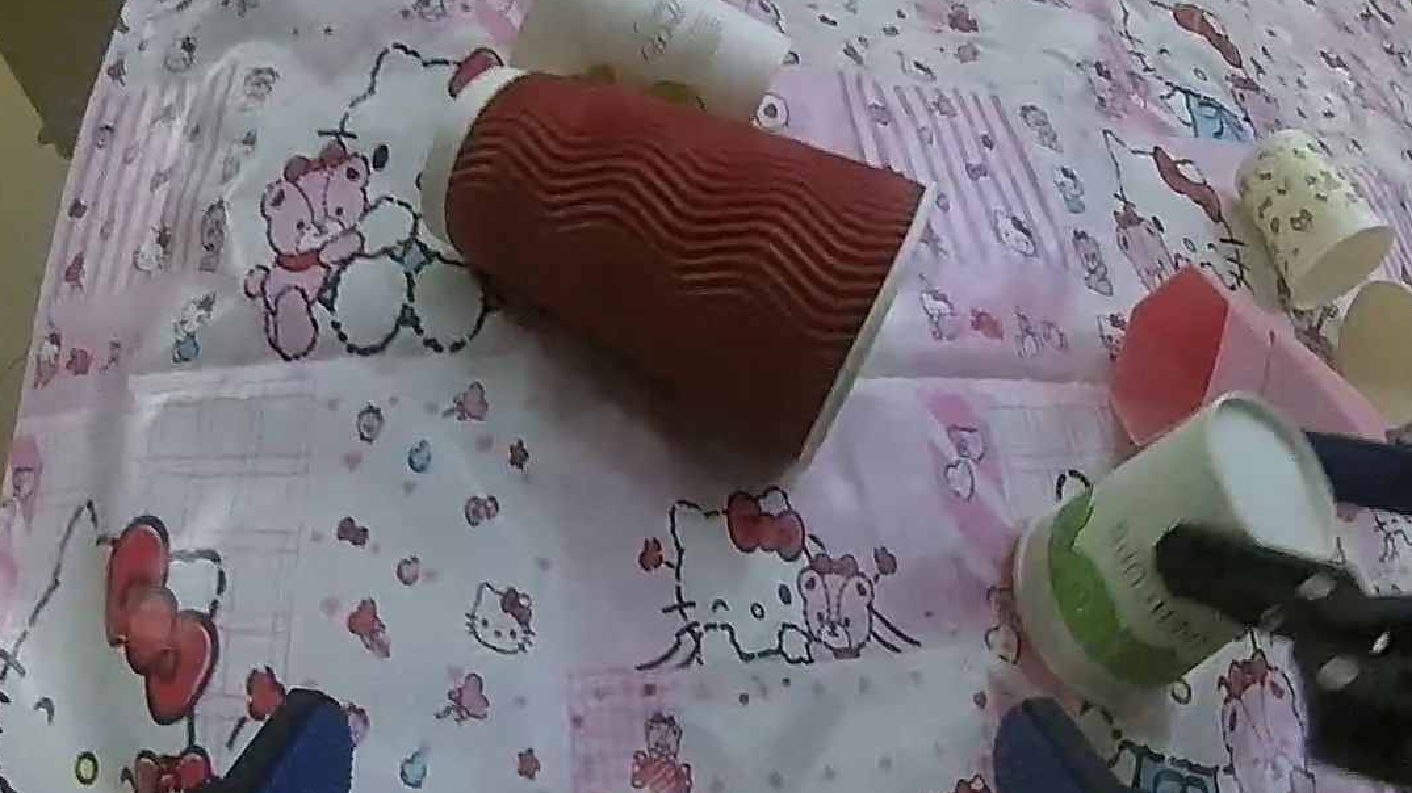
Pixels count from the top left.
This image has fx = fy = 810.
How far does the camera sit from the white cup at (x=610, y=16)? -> approximately 22.5 centimetres
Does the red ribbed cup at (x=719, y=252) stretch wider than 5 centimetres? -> yep
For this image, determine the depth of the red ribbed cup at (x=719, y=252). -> approximately 18.2 centimetres
